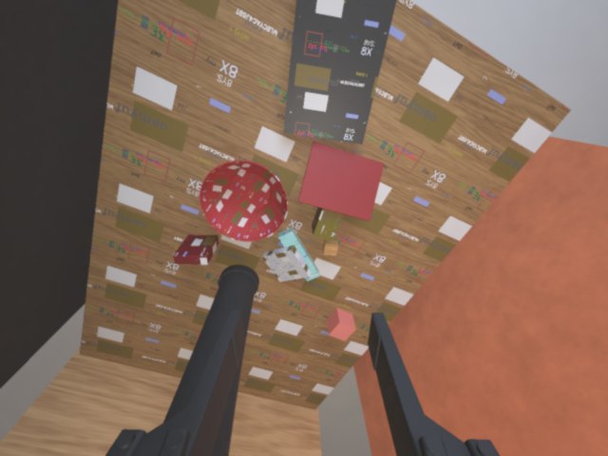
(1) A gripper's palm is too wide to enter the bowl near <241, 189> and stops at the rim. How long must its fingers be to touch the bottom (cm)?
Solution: 6.0
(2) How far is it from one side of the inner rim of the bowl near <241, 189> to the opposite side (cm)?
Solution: 14.7
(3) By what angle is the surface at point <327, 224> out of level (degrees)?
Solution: 0
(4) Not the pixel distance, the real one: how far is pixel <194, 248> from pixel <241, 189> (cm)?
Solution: 14.5
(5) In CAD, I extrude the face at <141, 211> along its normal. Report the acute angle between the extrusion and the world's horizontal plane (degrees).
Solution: 90
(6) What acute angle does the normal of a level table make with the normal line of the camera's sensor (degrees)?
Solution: 28
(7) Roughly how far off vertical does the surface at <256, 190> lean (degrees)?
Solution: 90
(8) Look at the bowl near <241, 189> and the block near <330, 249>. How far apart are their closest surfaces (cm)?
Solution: 11.0
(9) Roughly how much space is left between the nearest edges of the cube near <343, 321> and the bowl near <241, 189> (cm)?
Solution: 28.6
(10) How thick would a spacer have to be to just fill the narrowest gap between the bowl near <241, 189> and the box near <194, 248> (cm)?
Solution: 4.8
